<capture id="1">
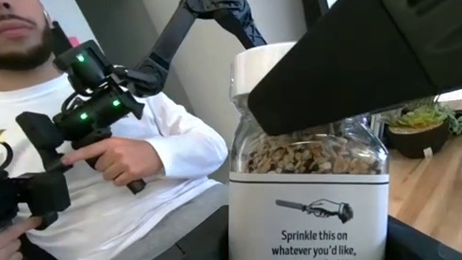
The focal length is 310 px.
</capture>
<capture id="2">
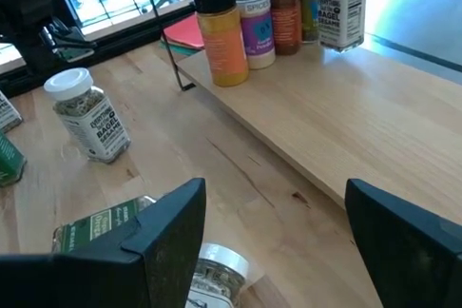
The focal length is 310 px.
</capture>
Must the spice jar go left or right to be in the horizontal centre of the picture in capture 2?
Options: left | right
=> right
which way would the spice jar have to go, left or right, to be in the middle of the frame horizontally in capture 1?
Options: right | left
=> left
